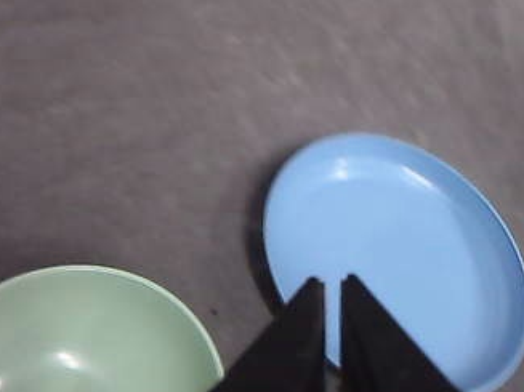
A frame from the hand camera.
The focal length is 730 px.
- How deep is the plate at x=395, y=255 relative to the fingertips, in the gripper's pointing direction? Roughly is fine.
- ~34 cm
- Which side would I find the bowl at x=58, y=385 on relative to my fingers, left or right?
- Left
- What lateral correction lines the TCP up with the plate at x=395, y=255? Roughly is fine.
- Right 4 cm
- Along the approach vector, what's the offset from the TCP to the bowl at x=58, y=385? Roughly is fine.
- ~20 cm
